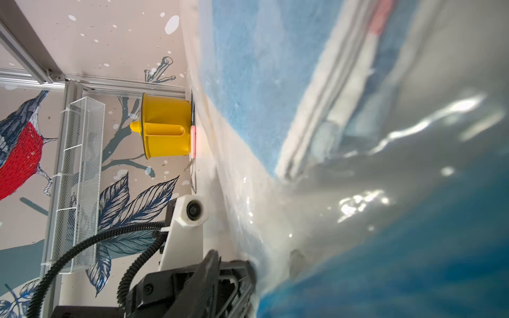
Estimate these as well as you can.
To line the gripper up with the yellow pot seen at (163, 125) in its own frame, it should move 21.8 cm left and 3.9 cm down.
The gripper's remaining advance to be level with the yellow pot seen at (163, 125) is 34.9 cm.
